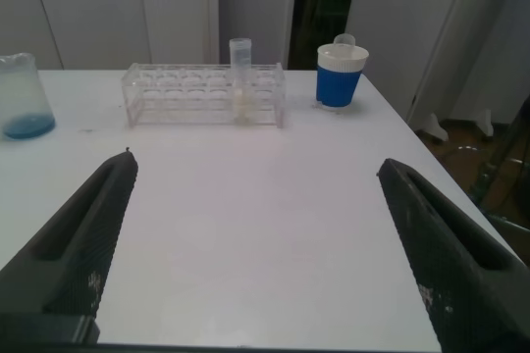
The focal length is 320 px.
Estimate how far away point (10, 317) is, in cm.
6.0
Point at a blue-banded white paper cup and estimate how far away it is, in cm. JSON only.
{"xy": [344, 57], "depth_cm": 48.4}
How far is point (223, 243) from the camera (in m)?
0.318
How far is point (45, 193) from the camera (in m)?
0.376
